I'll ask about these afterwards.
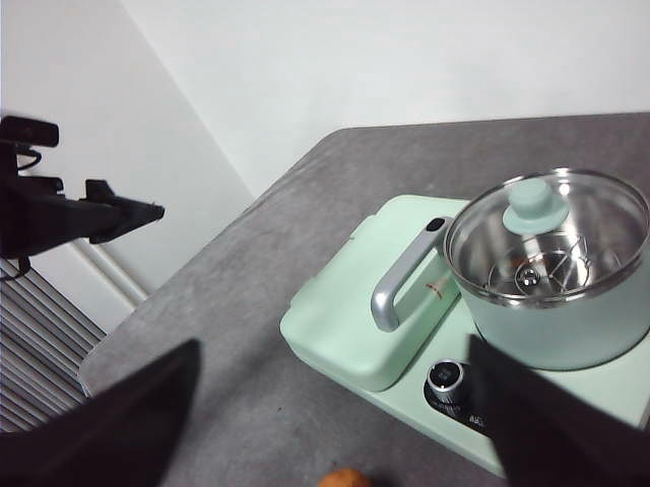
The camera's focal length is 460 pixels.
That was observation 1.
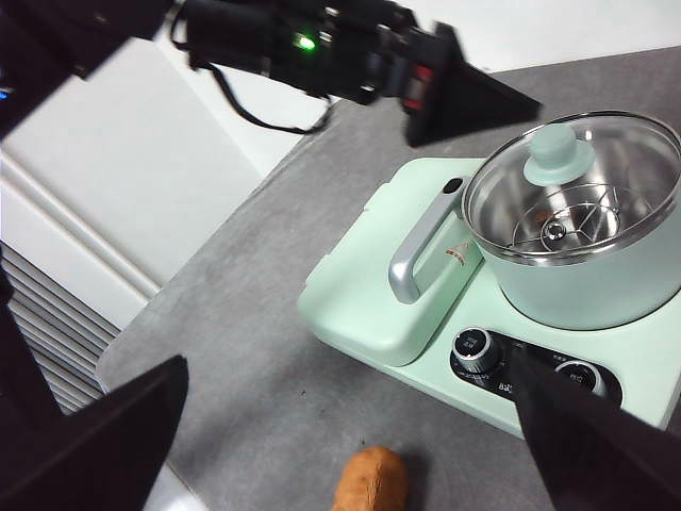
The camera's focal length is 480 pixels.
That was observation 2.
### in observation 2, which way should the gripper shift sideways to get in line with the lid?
right

